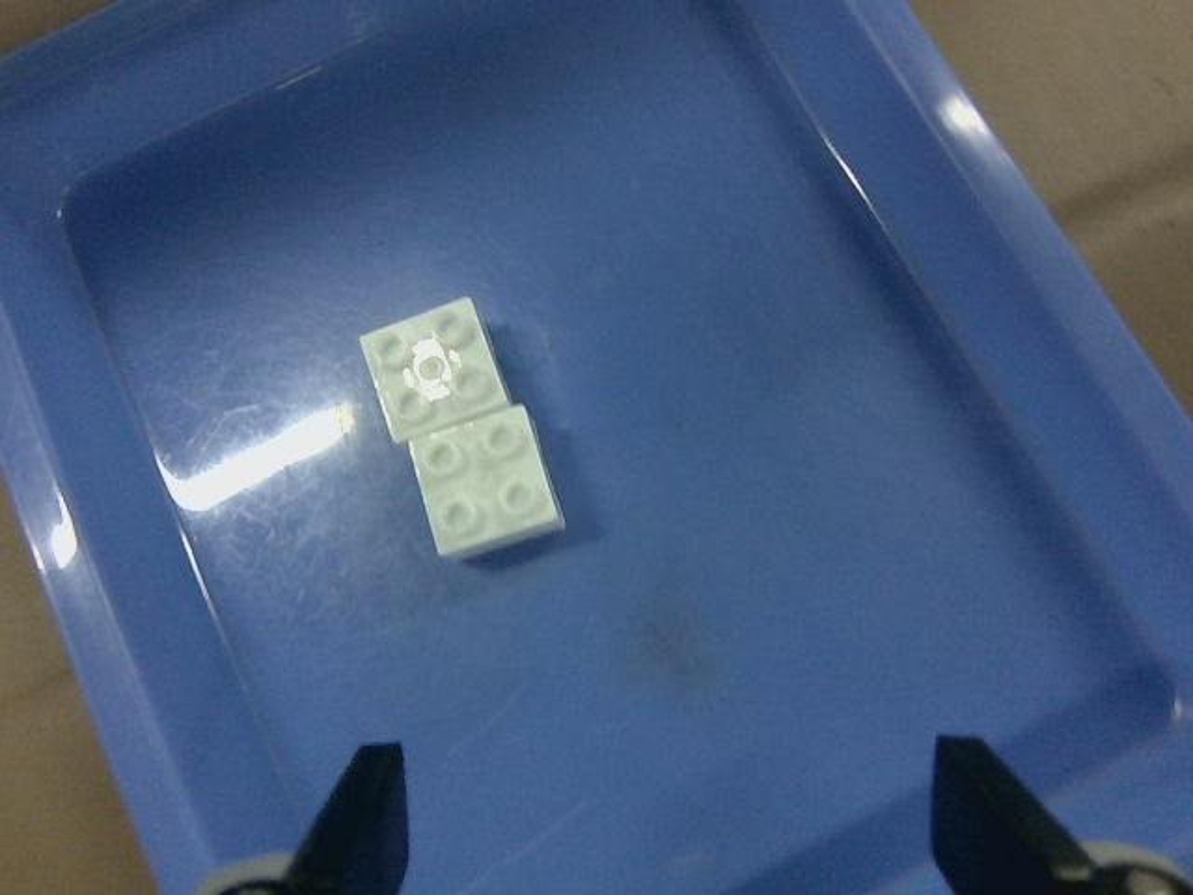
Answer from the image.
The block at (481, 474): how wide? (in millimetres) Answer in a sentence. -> From the image, the width of the block at (481, 474) is estimated at 32 millimetres.
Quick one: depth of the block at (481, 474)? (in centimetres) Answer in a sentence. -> From where the picture was taken, the block at (481, 474) is about 22.4 centimetres away.
